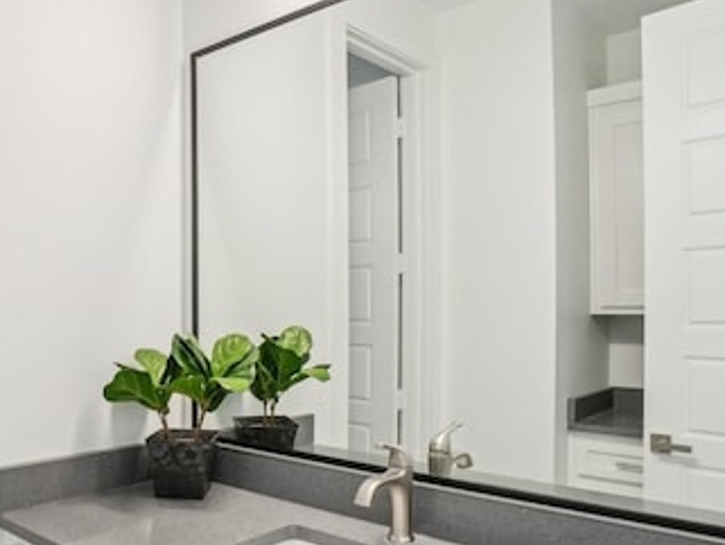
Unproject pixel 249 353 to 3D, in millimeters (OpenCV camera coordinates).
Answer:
(-267, 191, 1578)

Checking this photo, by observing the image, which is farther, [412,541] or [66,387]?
[66,387]

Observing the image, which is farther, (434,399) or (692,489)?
(434,399)

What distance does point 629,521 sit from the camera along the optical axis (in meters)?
1.13

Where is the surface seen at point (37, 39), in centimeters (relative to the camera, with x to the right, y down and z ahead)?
(-73, -52, 150)

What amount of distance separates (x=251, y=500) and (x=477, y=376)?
1.91 ft

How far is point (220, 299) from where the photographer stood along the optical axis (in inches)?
68.6

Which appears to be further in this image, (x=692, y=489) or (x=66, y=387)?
(x=66, y=387)

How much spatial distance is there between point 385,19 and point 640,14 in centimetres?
51

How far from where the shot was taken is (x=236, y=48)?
1743 millimetres

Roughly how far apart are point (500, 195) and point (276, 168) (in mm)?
592

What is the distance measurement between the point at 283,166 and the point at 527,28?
619mm

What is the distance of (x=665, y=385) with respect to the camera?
115 centimetres

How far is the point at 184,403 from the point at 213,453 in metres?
0.20

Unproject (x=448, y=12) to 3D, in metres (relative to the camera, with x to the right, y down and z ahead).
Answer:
(0.15, -0.50, 1.42)

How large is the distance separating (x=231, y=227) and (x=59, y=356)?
53cm

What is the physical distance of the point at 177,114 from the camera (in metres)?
1.83

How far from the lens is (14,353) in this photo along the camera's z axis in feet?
4.61

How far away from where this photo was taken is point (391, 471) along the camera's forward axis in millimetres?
1256

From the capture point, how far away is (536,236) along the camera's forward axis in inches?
51.0

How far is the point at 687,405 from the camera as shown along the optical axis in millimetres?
1134
